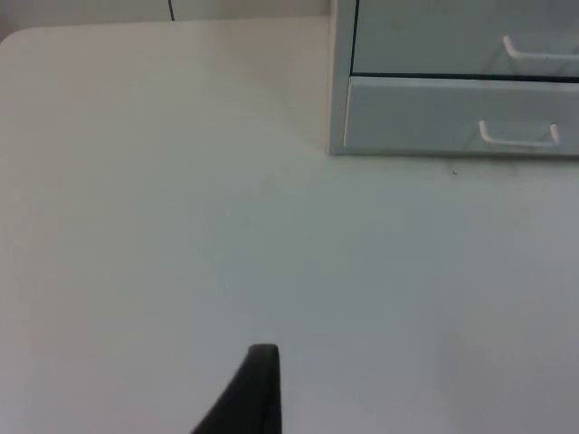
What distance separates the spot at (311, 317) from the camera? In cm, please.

44.9cm

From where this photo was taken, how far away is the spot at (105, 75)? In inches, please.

26.3in

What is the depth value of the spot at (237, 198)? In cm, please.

53.5cm

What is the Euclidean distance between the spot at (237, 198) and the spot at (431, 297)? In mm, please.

204mm

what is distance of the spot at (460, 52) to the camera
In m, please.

0.482m

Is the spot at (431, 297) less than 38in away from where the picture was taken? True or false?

true

